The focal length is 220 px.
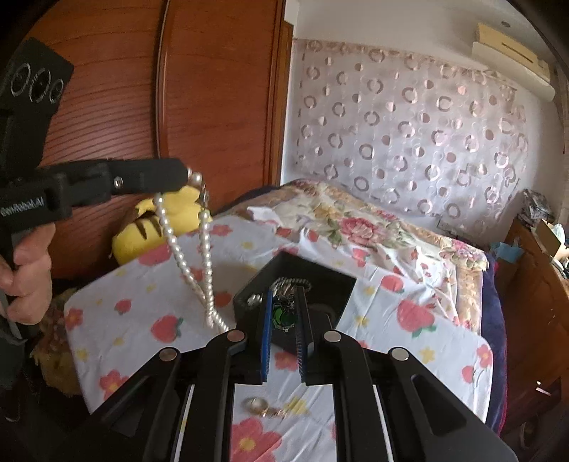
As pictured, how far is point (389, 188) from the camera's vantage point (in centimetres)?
182.7

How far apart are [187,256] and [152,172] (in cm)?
34.2

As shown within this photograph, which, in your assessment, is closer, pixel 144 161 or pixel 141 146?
pixel 144 161

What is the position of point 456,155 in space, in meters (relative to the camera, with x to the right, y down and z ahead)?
(1.457, -0.706, 1.310)

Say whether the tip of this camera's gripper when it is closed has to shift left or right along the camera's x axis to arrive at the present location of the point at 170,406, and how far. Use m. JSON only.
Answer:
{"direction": "left", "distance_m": 0.036}

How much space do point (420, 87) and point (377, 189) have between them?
3.513ft

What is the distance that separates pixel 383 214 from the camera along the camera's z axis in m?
1.257

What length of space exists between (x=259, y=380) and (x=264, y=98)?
132.8 cm

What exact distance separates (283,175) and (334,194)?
3.929ft

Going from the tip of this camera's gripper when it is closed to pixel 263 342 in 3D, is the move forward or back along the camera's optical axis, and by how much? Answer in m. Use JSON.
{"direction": "back", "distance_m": 0.051}

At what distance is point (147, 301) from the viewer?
30.1cm

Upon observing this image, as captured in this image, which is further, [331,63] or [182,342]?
[331,63]

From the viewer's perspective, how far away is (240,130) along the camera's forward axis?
1.048 meters

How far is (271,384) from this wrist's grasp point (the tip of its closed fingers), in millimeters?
166

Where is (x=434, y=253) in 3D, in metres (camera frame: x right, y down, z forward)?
(0.791, 0.071, 0.951)

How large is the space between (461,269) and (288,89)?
86.39 inches

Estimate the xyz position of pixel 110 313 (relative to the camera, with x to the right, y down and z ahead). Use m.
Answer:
(-0.288, 0.122, 0.264)

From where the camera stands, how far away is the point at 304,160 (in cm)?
220.6

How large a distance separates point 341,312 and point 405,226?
1122 millimetres

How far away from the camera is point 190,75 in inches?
25.97

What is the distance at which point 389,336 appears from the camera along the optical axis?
11.03 inches

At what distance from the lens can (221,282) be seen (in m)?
0.359

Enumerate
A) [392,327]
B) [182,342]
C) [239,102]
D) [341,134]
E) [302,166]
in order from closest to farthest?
[182,342] → [392,327] → [239,102] → [341,134] → [302,166]

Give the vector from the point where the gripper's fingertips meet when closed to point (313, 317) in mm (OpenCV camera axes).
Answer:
(12, -2, -35)

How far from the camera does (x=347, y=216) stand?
1184 mm

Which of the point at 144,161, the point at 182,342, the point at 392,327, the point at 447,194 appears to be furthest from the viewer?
the point at 447,194

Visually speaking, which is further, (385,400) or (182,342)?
(182,342)
